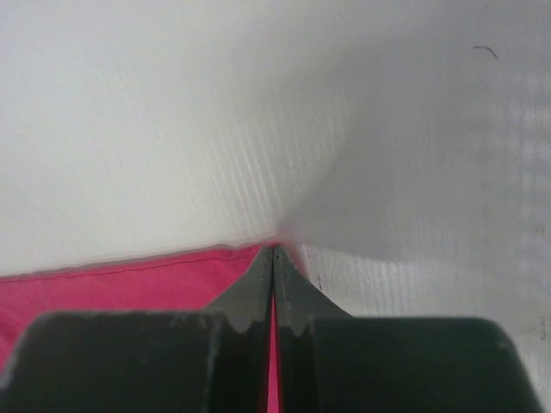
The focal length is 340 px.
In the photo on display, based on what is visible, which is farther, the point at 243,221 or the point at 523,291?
the point at 243,221

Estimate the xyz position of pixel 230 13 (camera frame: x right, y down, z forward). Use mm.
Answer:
(-17, -74, 124)

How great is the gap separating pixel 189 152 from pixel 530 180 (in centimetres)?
13.4

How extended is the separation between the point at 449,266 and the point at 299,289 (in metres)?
0.072

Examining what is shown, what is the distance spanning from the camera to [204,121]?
0.487ft

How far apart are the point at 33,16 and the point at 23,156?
0.089m

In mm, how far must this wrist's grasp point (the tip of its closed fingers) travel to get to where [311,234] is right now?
18

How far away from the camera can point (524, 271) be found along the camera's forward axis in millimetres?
120

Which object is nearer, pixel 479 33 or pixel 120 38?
pixel 479 33

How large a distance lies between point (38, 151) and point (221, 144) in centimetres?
13.5

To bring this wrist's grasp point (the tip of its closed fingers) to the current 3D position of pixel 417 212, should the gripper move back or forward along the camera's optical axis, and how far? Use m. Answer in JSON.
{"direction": "back", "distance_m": 0.023}

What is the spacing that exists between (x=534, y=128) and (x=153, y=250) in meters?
0.186

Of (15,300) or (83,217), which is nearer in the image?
(83,217)

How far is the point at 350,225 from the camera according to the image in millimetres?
140

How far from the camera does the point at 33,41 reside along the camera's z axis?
0.170 metres

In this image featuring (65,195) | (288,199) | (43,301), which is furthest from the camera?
(43,301)

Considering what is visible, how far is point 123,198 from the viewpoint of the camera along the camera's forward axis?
19.1 centimetres

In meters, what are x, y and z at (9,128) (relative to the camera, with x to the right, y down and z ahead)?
(-0.168, -0.052, 0.208)

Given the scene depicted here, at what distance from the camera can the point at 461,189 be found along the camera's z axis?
0.384ft

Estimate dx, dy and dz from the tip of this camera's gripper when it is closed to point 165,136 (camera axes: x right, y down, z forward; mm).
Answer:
(-52, -53, 11)

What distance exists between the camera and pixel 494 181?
11.2 centimetres

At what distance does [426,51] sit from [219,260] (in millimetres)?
131

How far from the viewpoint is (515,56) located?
97mm

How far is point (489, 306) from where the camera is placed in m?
0.130

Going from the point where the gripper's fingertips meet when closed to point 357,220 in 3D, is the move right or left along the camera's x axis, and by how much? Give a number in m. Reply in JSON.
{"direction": "right", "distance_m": 0.035}

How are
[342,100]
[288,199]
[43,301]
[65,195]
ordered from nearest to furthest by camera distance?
[342,100]
[288,199]
[65,195]
[43,301]

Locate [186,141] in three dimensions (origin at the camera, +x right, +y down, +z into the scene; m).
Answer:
(-0.042, -0.032, 0.156)
